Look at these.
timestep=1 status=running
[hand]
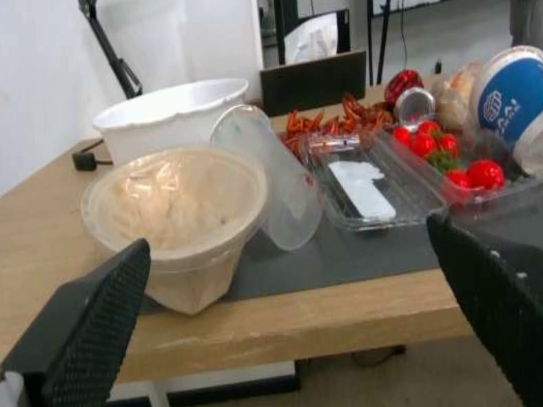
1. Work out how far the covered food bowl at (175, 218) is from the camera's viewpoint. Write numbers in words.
three hundred thirty-five millimetres
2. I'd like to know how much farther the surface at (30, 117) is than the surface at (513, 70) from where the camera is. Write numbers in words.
four hundred forty-one millimetres
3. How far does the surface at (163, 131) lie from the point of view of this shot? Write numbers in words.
three hundred eighty-six millimetres
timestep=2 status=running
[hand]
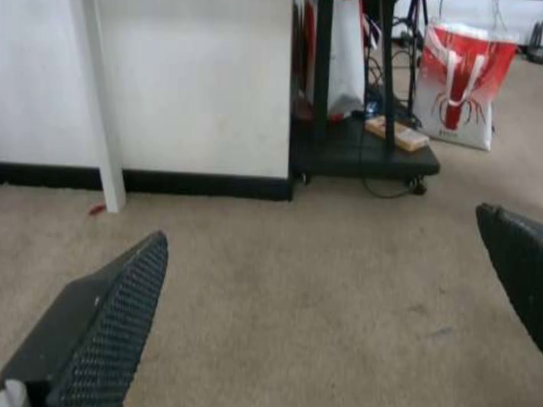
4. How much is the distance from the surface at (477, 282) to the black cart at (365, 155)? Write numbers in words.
three hundred eighty-five millimetres
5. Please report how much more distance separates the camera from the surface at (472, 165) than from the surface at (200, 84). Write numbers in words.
two hundred eighty-five millimetres
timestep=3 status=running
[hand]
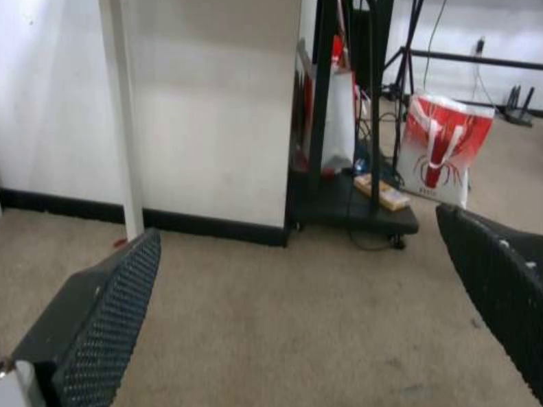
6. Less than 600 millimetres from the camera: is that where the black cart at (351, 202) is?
no
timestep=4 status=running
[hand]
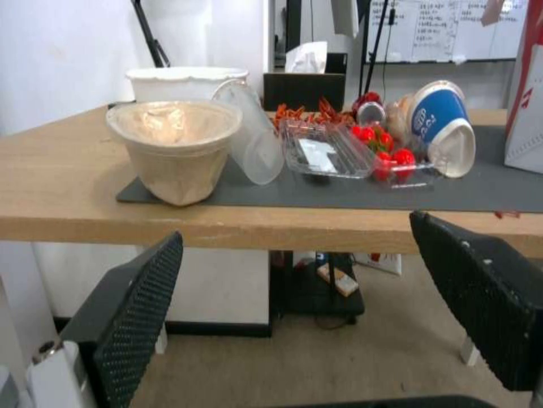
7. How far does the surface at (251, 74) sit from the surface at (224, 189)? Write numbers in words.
five hundred fifty-six millimetres
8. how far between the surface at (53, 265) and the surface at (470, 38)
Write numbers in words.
three thousand one hundred ninety-three millimetres
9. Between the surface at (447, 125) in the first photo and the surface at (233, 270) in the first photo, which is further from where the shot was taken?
the surface at (447, 125) in the first photo
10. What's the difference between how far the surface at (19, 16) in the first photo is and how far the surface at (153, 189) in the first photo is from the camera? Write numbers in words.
four hundred one millimetres
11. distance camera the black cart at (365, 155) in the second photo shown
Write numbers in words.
one thousand twenty-four millimetres
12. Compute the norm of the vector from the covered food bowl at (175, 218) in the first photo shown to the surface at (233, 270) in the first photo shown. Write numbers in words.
one hundred eight millimetres
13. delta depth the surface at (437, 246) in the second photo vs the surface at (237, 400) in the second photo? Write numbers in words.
two hundred ninety-eight millimetres
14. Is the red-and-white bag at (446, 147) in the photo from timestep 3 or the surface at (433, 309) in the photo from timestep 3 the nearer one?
the surface at (433, 309) in the photo from timestep 3
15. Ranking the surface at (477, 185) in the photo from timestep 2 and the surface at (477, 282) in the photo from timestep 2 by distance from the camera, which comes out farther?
the surface at (477, 185) in the photo from timestep 2
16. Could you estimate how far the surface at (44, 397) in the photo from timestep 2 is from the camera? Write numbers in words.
sixty-six millimetres
